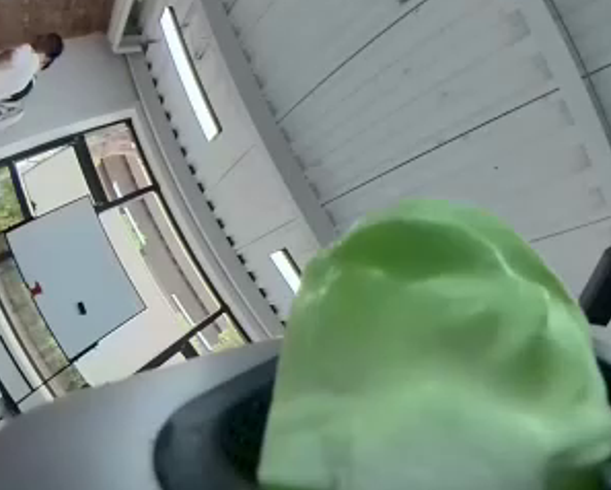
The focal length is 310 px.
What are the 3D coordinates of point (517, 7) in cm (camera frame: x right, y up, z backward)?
(85.2, 106.0, -88.6)

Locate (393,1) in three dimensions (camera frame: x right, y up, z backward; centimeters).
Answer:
(36.4, 127.8, -128.9)

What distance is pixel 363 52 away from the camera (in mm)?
1572

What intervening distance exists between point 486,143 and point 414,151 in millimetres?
441

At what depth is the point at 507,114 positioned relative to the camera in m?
1.174

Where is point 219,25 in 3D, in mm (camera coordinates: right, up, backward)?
(-806, 1635, -2201)

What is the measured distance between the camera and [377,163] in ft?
6.196

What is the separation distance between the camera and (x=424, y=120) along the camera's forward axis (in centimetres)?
151.1

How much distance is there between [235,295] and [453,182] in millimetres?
3057

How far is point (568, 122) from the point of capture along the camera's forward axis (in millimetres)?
975

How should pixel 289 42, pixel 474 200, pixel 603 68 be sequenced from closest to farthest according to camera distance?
pixel 603 68, pixel 474 200, pixel 289 42

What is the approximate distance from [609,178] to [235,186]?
3110 mm

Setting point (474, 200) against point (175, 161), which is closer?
point (474, 200)

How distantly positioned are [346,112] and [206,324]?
3.049 metres

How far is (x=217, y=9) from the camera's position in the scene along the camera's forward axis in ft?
7.201

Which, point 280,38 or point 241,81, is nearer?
point 280,38

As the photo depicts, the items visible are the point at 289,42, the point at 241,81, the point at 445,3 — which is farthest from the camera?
the point at 241,81

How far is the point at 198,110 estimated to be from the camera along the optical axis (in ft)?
7.905

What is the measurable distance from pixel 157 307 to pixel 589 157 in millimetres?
4259

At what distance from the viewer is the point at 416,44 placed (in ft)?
4.352

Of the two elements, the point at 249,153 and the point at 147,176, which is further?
the point at 147,176

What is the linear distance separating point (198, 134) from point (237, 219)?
0.984m

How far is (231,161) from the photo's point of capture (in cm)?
309.7
